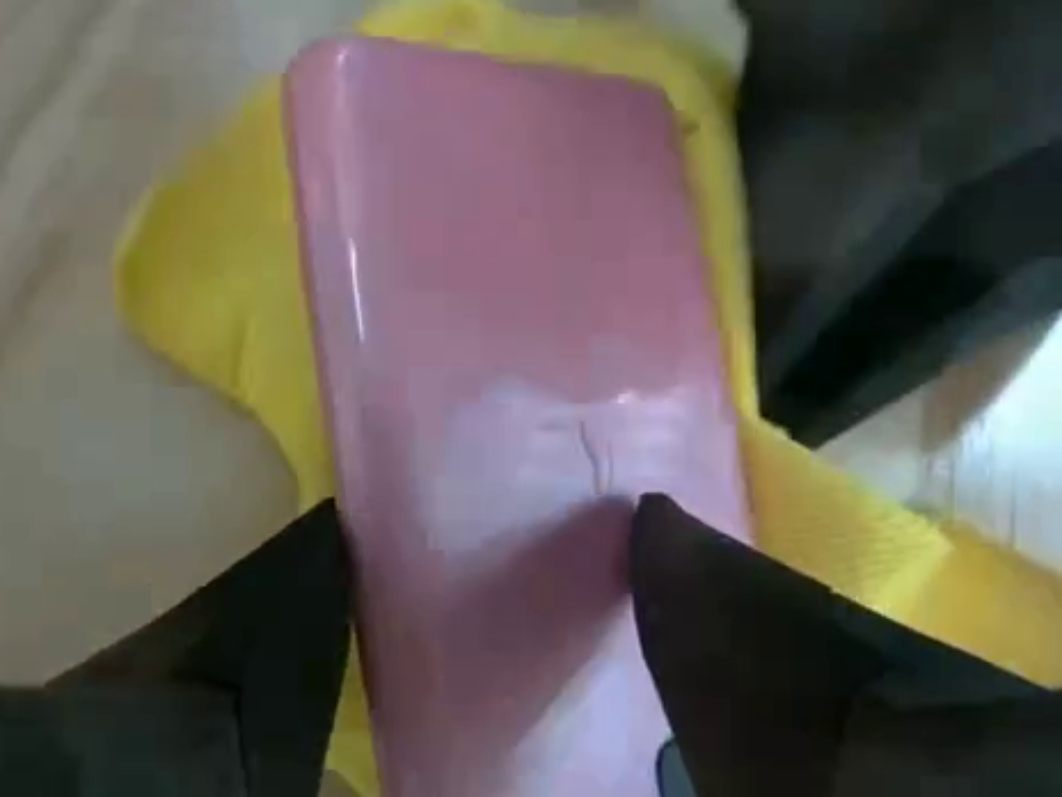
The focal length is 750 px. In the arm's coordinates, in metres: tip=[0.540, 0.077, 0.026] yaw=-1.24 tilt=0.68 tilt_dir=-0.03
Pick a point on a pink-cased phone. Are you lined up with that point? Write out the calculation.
Pink-cased phone: at (527, 404)
Where the gripper would land if lowered vertically: (514, 539)
Error right in the image: about -0.001 m
Error up in the image: about 0.017 m
Image right, in the arm's axes = (cos(yaw), sin(yaw)) = (cos(-1.24), sin(-1.24)) = (0.325, -0.946)
Image up, in the arm's axes = (-sin(yaw), cos(yaw)) = (0.946, 0.325)
Move = error right * image right + error up * image up = -0.001 * (0.325, -0.946) + 0.017 * (0.946, 0.325) = (0.016, 0.006) m
New position = tip + move = (0.540, 0.077) + (0.016, 0.006) = (0.556, 0.083) m
Length of the move = sqrt(0.016^2 + 0.006^2) = 0.017 m
Lined up (within 0.02 m)? 0.017 < 0.02, so yes
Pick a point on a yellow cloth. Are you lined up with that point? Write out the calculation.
Yellow cloth: at (211, 308)
Where the gripper would land if lowered vertically: (514, 539)
Error right in the image: about -0.045 m
Error up in the image: about 0.036 m
Image right, in the arm's axes = (cos(yaw), sin(yaw)) = (cos(-1.24), sin(-1.24)) = (0.325, -0.946)
Image up, in the arm's axes = (-sin(yaw), cos(yaw)) = (0.946, 0.325)
Move = error right * image right + error up * image up = -0.045 * (0.325, -0.946) + 0.036 * (0.946, 0.325) = (0.019, 0.054) m
New position = tip + move = (0.540, 0.077) + (0.019, 0.054) = (0.559, 0.131) m
Length of the move = sqrt(0.019^2 + 0.054^2) = 0.057 m
Lined up (within 0.02 m)? 0.057 >= 0.02, so no
